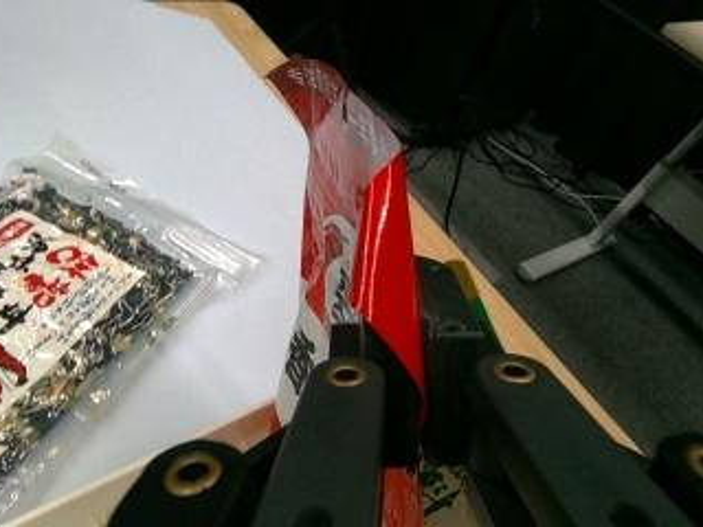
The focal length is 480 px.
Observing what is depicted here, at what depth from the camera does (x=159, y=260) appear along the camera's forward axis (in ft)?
1.112

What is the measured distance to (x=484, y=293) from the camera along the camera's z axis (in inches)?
17.96

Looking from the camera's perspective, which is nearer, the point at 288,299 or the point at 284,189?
the point at 288,299

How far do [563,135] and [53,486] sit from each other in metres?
2.158

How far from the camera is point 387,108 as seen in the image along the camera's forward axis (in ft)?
5.765

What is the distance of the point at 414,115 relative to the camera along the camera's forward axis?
1708 millimetres

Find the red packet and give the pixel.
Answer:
(359, 207)

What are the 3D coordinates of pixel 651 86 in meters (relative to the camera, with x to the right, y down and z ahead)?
(1.073, -0.633, 1.672)

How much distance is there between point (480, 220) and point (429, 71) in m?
0.525

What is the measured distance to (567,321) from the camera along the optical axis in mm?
1417

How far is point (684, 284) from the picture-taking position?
1.706 m

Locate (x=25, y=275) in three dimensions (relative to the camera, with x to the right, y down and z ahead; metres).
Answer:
(-0.203, 0.008, 0.301)

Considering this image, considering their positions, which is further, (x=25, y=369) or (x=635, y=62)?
(x=635, y=62)

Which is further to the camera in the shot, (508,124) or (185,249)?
(508,124)

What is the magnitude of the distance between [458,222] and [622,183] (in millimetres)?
865

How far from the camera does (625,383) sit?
1330 millimetres

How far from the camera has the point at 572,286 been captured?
1.521 m

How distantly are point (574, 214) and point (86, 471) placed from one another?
72.46 inches
